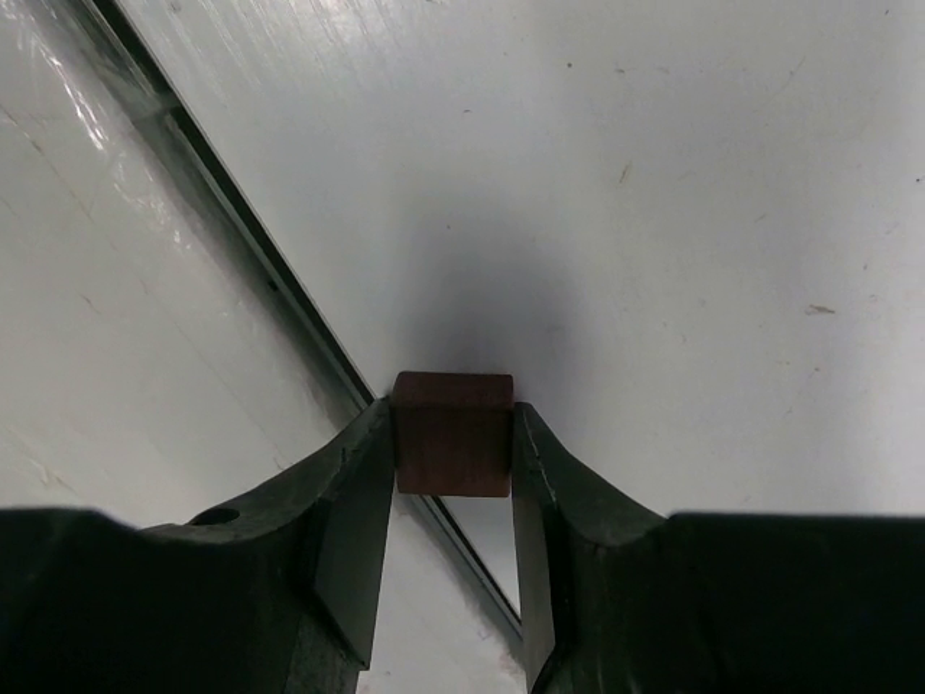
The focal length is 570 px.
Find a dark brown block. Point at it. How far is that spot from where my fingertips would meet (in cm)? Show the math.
Where the fingertips would meet: at (453, 414), depth ~ 14.9 cm
Dark brown block: at (451, 418), depth ~ 13.5 cm
Forward = object depth - fingertip depth = 13.5 - 14.9 = -1.4 cm
Right of the fingertips ~ 0.0 cm
Down from the fingertips ~ -0.1 cm
Total distance = sqrt(forward**2 + right**2 + down**2) = sqrt((-1.4)**2 + 0.0**2 + (-0.1)**2) = 1.4 cm
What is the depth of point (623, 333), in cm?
13.6
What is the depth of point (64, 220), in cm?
12.1
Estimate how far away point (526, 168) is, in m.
0.12
